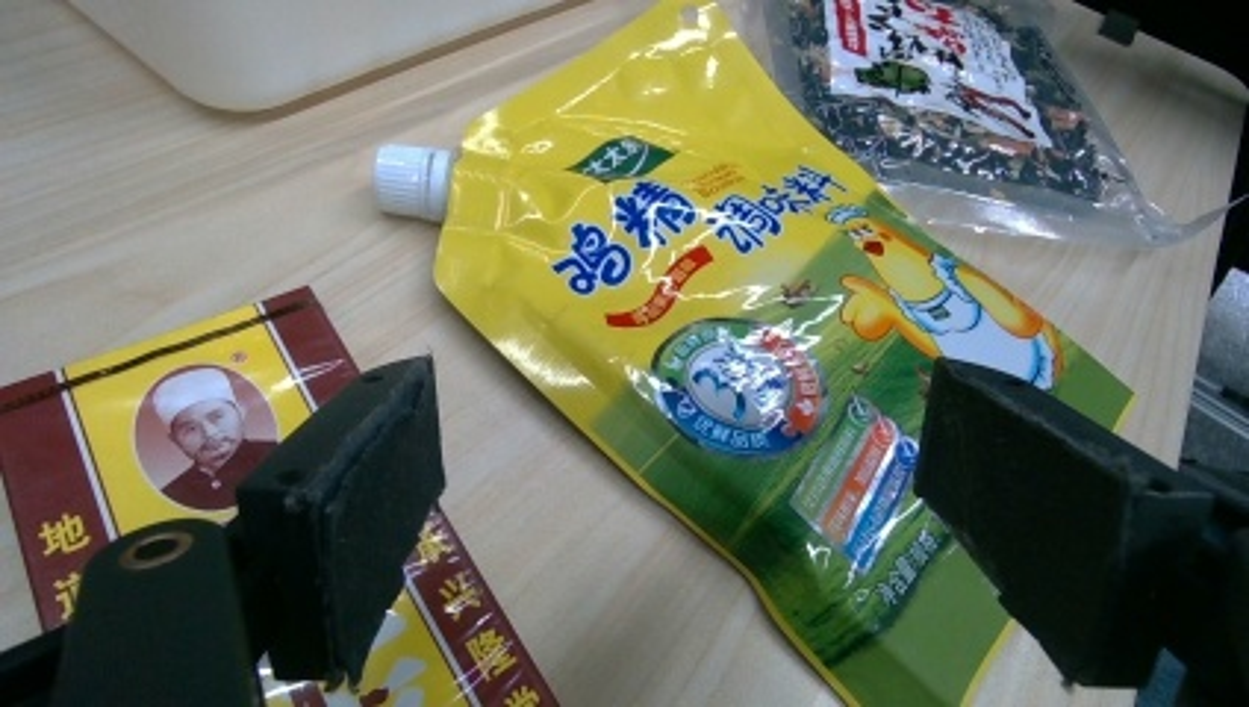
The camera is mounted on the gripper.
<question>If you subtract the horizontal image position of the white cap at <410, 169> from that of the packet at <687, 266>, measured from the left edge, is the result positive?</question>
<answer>Yes</answer>
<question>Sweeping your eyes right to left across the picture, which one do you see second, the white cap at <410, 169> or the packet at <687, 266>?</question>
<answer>The white cap</answer>
